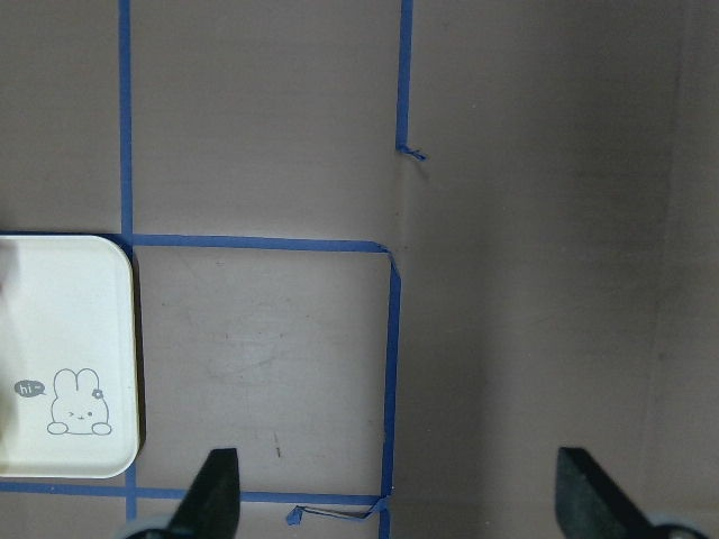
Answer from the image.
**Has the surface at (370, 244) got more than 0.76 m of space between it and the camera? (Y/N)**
N

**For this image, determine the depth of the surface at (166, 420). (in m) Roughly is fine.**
roughly 0.48 m

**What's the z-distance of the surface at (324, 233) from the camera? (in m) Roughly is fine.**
roughly 0.46 m

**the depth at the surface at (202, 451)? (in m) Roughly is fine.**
roughly 0.49 m

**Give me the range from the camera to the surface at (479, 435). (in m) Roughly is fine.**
roughly 0.48 m

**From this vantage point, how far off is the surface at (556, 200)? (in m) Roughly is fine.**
roughly 0.46 m

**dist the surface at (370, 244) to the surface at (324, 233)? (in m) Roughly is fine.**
roughly 0.04 m

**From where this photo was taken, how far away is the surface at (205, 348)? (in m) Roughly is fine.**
roughly 0.48 m

